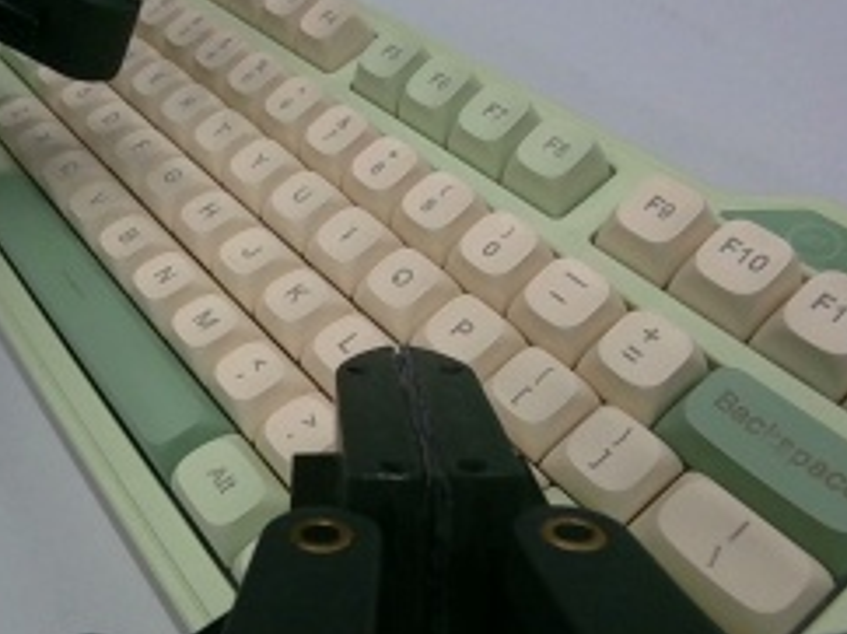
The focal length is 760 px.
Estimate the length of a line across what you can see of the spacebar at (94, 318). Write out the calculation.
Actual size ≈ 1.7 cm
Edge pixels: (63, 340), (123, 298)
Apparent size = √((123 − 63)² + (340 − 298)²) = 73 px
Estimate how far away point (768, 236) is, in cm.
14.1
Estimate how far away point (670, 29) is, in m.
0.24
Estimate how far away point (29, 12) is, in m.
0.17
